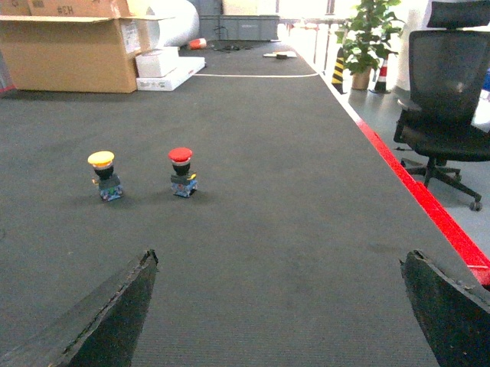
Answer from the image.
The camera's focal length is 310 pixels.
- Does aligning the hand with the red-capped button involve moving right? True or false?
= False.
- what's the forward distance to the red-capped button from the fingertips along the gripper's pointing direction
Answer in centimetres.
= 38.3
